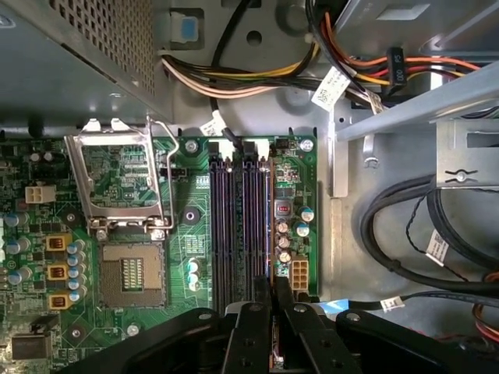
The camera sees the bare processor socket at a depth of 7.6 inches.
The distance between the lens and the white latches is 6.9 inches.
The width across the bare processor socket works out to 1.6 inches.
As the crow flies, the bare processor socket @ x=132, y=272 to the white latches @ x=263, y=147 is 4.4 inches.
